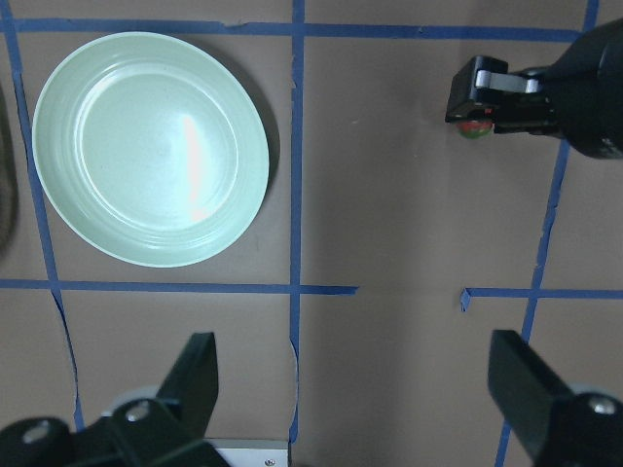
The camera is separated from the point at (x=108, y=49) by 360 mm.
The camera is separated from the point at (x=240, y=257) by 441 mm.
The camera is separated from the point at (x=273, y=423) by 510 mm.
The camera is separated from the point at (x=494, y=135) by 403 mm.
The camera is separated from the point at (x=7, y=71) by 384 mm.
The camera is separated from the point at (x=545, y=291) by 454 mm.
